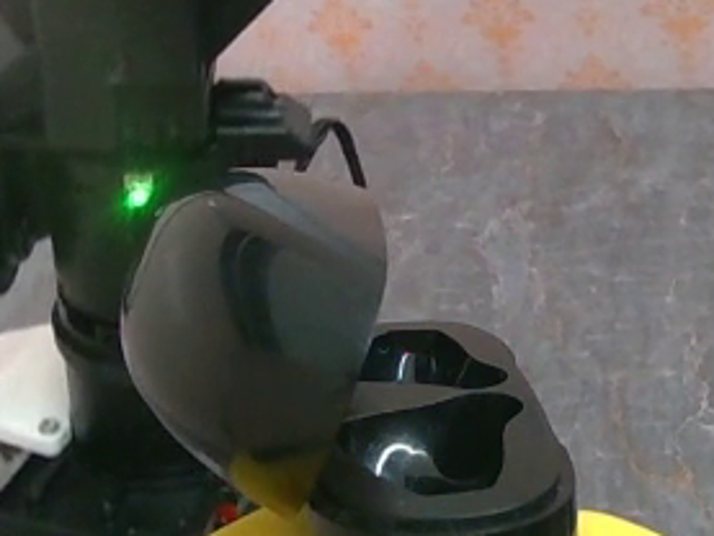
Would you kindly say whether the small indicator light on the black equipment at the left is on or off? The small indicator light is on.
What's the distance to the point at (416,506) from the camera position? Roughly is fine. Answer in a sentence. The point at (416,506) sits about 3 inches away.
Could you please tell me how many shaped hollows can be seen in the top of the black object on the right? Two hollows
I need to know which is nearer the camera, the point at (707,220) or the open black case near (431,467). Tell me briefly. Should be the open black case near (431,467).
At what distance from the camera does the point at (684,271) appear? Roughly is fine. Answer in a sentence. It's 20 inches away.
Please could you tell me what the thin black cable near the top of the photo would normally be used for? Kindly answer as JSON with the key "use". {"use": "carrying electrical power or signals"}
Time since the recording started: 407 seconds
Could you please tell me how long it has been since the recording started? 407 seconds
